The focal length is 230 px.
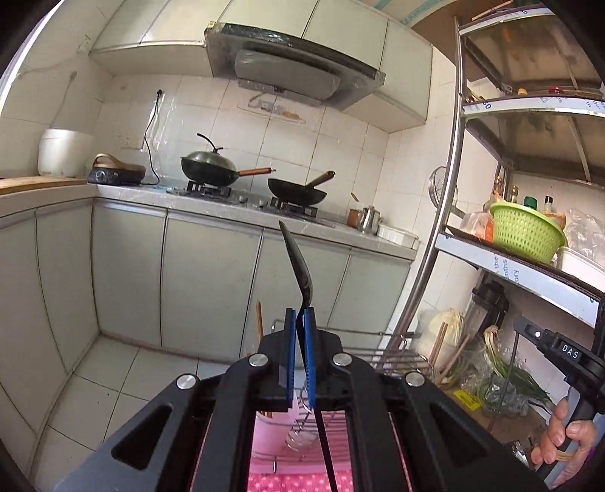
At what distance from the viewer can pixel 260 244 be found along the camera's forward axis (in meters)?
0.92

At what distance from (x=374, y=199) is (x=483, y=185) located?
90.4 cm

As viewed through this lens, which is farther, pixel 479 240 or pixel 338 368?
pixel 479 240

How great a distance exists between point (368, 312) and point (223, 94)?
155.4 cm

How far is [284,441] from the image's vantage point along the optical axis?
0.812ft

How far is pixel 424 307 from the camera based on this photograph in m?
1.00

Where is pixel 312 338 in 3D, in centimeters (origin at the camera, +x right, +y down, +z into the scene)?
(0.5, 3.4, 9.3)

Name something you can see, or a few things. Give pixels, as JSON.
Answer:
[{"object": "black spoon", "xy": [299, 261]}, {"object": "wire dish rack", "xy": [378, 356]}]

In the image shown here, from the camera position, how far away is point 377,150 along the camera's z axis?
58.98 inches

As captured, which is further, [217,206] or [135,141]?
[135,141]

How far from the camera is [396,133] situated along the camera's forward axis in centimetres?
138.8

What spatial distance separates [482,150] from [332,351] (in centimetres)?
113.8

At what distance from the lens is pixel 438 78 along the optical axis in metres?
0.95

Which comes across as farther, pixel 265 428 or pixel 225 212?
pixel 225 212

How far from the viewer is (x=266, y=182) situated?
1395 millimetres

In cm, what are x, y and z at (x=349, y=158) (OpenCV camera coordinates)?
(33.1, -66.8, 147.2)

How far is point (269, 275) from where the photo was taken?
0.97m

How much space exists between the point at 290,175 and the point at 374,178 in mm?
605
